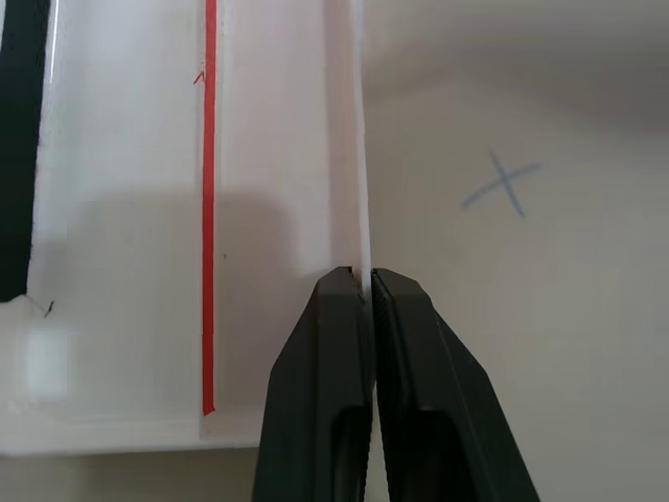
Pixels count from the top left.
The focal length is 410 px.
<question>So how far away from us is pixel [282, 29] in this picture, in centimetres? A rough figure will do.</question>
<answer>About 13 centimetres.</answer>
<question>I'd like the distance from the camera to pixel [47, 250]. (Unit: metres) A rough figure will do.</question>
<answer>0.12 metres.</answer>
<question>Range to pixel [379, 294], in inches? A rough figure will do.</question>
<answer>Approximately 3 inches.</answer>
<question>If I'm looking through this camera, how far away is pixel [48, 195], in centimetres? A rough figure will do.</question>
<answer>Close to 12 centimetres.</answer>
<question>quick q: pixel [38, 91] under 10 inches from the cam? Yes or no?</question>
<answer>Yes.</answer>
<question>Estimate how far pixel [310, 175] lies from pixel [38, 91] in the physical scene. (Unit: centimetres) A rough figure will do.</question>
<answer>Roughly 9 centimetres in a straight line.</answer>
